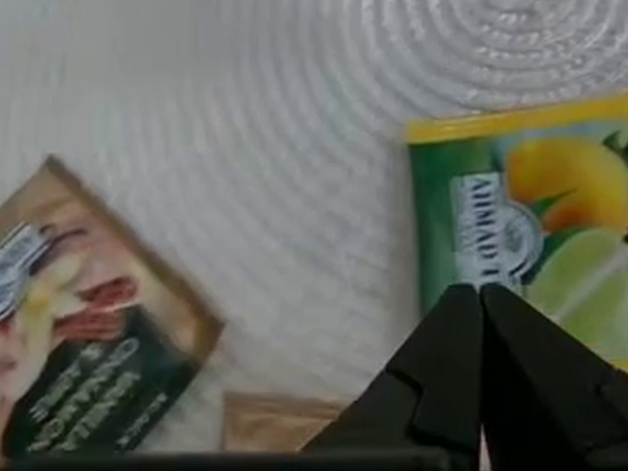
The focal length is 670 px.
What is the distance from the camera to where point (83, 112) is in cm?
19.4

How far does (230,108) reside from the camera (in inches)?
7.04

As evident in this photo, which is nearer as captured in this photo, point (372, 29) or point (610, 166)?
point (610, 166)

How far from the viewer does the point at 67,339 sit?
16.4 centimetres

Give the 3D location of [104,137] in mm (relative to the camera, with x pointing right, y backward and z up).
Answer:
(-55, -188, 26)

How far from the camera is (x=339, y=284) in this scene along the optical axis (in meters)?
0.150

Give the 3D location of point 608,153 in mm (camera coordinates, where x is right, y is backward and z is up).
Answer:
(64, -139, 18)

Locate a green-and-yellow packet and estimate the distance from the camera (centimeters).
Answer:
(608, 226), 13.3 centimeters

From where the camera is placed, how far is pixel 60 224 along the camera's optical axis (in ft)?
0.588

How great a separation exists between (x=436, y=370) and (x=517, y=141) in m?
0.088

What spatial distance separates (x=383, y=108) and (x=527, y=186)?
4.2cm

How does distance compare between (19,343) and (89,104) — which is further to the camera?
(89,104)

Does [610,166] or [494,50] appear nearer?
[610,166]

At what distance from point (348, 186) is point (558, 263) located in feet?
0.171

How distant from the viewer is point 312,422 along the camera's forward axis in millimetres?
139

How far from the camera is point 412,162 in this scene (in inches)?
6.07

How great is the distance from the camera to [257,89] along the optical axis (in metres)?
0.179

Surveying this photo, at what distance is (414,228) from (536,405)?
0.275ft
